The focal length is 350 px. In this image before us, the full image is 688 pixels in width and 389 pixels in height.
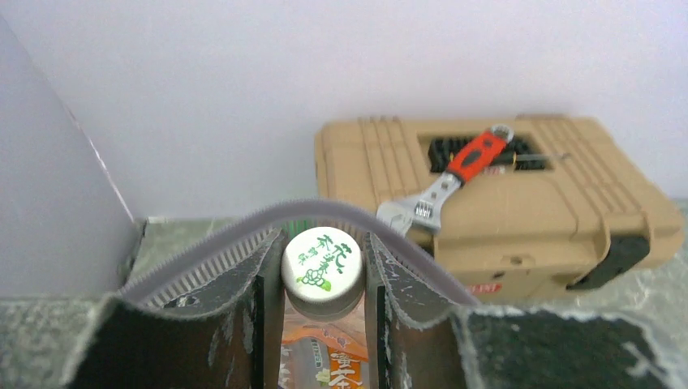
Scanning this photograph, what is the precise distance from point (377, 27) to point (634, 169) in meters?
0.384

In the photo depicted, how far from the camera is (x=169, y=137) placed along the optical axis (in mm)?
521

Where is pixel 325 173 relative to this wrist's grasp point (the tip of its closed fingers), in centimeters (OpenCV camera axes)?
(-1.6, -4.7, 30.0)

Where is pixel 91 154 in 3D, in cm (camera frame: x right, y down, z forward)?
(-37.9, -6.4, 52.1)

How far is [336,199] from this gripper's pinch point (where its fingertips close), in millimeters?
257

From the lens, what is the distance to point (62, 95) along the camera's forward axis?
1.498 ft

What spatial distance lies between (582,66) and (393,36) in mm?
276

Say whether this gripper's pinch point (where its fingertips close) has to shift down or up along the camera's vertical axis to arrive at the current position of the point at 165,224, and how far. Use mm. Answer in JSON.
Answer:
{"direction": "down", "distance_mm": 34}

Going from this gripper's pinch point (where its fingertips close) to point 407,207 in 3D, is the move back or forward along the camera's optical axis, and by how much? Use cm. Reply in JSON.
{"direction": "forward", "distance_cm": 22.7}

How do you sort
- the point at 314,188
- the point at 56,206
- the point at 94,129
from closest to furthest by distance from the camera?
the point at 56,206 → the point at 94,129 → the point at 314,188

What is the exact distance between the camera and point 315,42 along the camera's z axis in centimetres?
43.3

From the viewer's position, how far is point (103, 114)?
48.5 centimetres

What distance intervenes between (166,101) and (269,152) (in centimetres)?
16.1

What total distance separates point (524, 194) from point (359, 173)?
7.88 inches

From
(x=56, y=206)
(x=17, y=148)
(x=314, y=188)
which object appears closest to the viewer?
(x=17, y=148)

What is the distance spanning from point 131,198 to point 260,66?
354 mm

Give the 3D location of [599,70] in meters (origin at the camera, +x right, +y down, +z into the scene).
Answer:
(0.363, -0.179, 0.491)

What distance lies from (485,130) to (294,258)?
455 mm

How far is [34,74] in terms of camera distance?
417mm

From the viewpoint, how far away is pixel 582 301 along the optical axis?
1.860 feet

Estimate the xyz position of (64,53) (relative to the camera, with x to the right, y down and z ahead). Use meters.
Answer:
(-0.335, -0.173, 0.417)

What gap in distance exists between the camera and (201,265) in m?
0.268

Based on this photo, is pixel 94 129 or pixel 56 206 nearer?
pixel 56 206

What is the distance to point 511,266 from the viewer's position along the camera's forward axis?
1.297ft

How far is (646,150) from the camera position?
0.618 m

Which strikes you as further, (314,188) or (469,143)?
(314,188)
